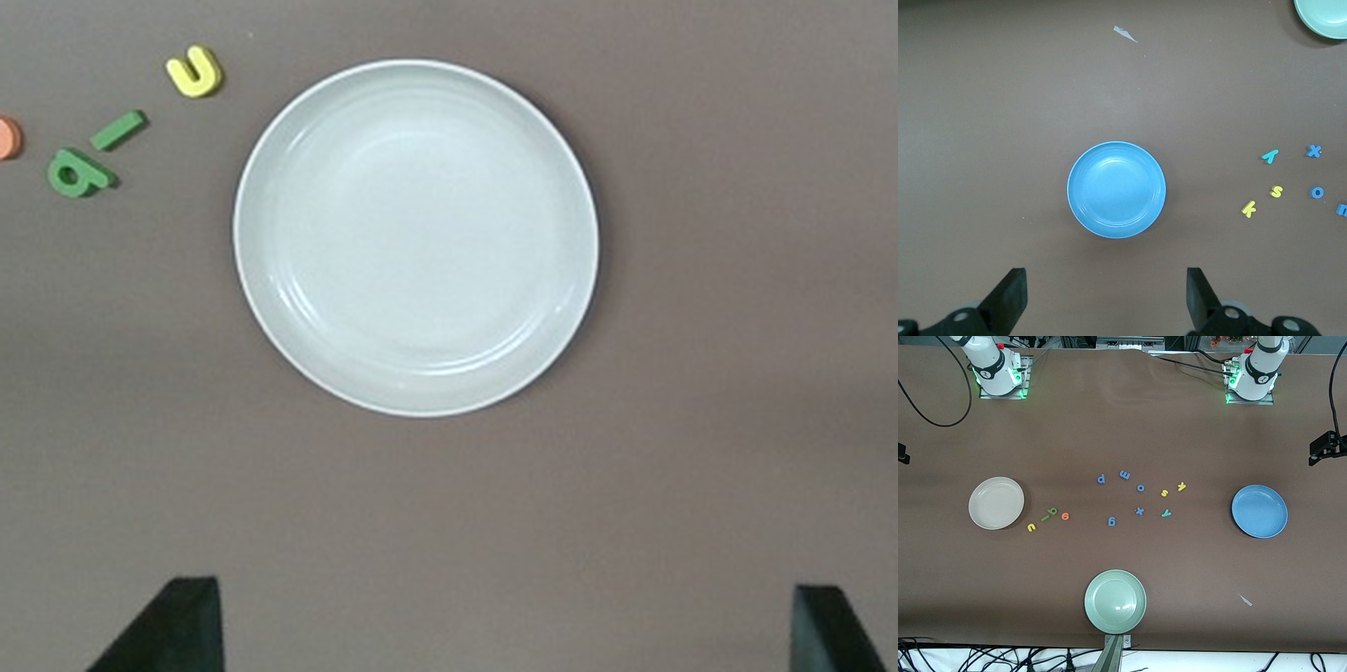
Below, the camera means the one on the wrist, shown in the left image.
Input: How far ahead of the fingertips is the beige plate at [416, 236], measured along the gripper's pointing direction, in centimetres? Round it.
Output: About 39 cm along the axis.
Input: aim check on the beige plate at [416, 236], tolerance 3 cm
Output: no
